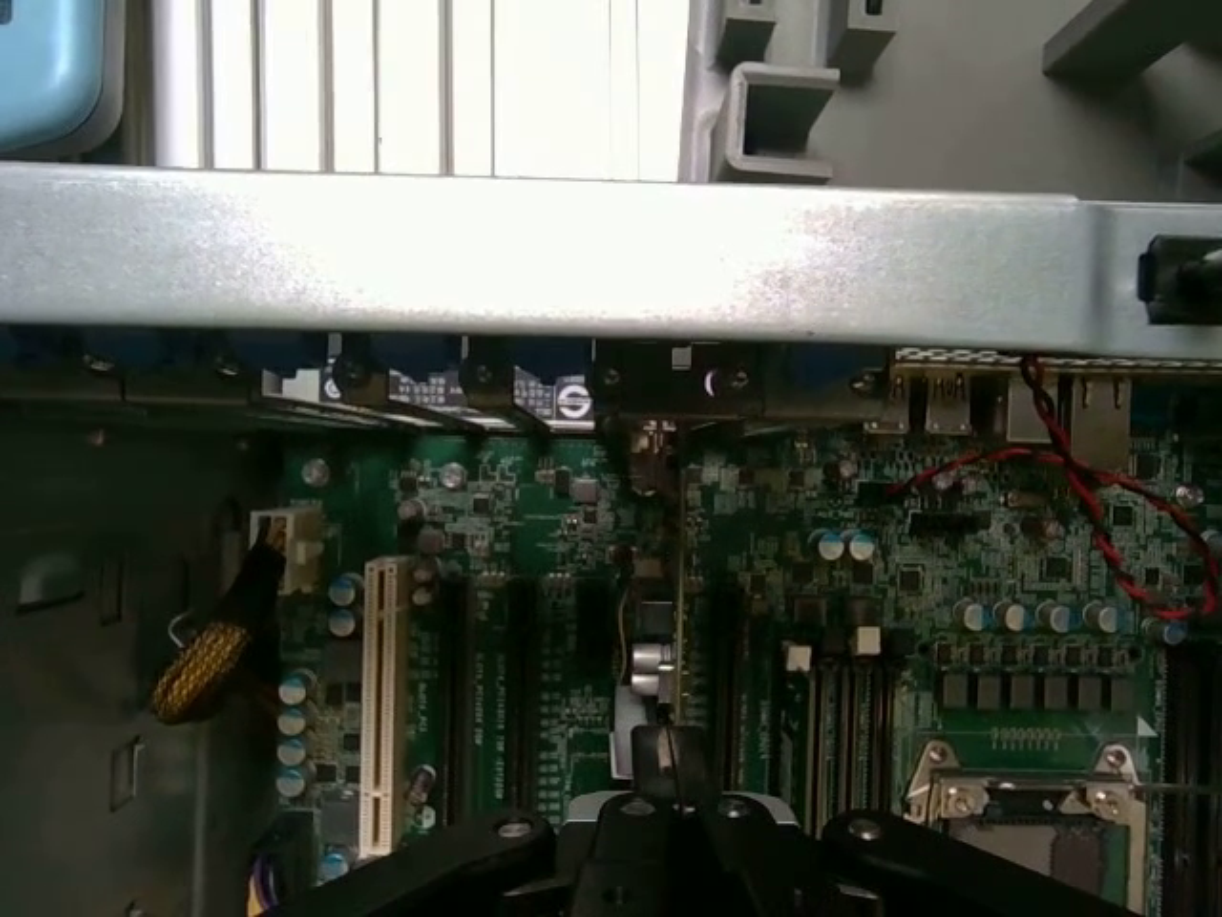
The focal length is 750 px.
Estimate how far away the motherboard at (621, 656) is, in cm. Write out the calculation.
Physical size ≈ 27.3 cm
Opposite edges: (282, 643), (1165, 678)
Apparent size = √((1165 - 282)² + (678 - 643)²) = 884 px
Distance from the camera = focal length · physical size / apparent size = 750 · 27.3 / 884 = 23.2 cm
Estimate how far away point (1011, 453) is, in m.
0.209
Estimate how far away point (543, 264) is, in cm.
7.9
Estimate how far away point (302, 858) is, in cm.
22.2
